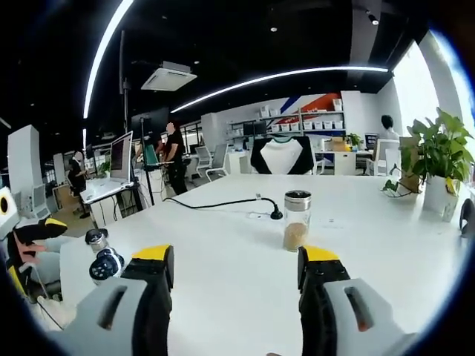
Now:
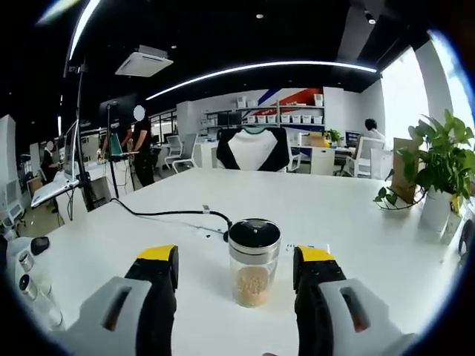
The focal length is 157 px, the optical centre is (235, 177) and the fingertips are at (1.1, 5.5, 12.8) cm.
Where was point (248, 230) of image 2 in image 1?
[296, 193]
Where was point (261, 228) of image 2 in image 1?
[303, 193]
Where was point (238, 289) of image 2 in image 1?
[287, 240]
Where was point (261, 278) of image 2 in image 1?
[302, 228]
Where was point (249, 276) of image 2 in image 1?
[293, 229]
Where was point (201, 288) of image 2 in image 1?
[256, 246]
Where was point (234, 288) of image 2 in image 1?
[284, 239]
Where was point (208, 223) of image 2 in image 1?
[257, 209]
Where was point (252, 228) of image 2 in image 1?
[297, 193]
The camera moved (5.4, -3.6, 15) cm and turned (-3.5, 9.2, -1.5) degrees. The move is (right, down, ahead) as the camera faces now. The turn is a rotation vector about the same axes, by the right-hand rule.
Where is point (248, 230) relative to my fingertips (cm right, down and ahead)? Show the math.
Same point in image 1: (296, 193)
Lens distortion: small
Without the rotation = (296, 193) rotated by (3.5, -9.2, 1.5) degrees = (268, 184)
Disparity in y = 184 - 230 = -46 px
Pixels from centre = 184 - 177 = 7 px
Depth = (focal length * move down - pixels from centre * move ahead) / disparity = (157 * (-3.6) - 7 * 15) / (-46) = (-565.2 - 105) / (-46) = -670.2 / (-46) = 14.6 cm
Right of the camera: about 1.2 cm
Down from the camera: about 5.2 cm
Offset = (right, down, depth) - fingertips = (1.2, 5.2, 14.6) - (1.1, 5.5, 12.8) = (0.1, -0.3, 1.8) cm
If I closed now, would that point be between the fingertips? no
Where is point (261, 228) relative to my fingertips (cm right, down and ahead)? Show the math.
Same point in image 1: (303, 193)
Lens distortion: small
Without the rotation = (303, 193) rotated by (3.5, -9.2, 1.5) degrees = (274, 184)
Disparity in y = 184 - 228 = -44 px
Pixels from centre = 184 - 177 = 7 px
Depth = (focal length * move down - pixels from centre * move ahead) / disparity = (157 * (-3.6) - 7 * 15) / (-44) = (-565.2 - 105) / (-44) = -670.2 / (-44) = 15.2 cm
Right of the camera: about 2.7 cm
Down from the camera: about 5.2 cm
Offset = (right, down, depth) - fingertips = (2.7, 5.2, 15.2) - (1.1, 5.5, 12.8) = (1.6, -0.3, 2.4) cm
If I closed now, would that point be between the fingertips? no
